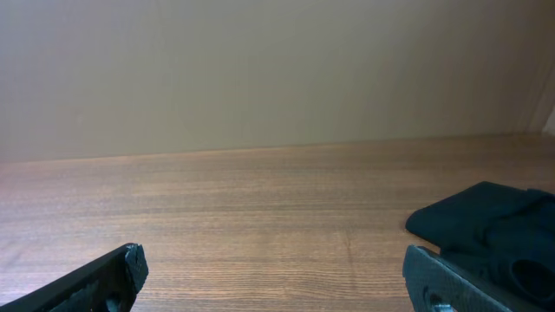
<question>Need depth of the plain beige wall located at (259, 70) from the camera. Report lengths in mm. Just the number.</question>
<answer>552</answer>
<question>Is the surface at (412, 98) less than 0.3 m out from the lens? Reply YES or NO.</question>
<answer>NO.</answer>
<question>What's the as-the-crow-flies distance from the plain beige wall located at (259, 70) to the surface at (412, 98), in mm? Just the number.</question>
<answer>313</answer>
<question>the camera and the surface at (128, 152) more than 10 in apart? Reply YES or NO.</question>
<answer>YES.</answer>
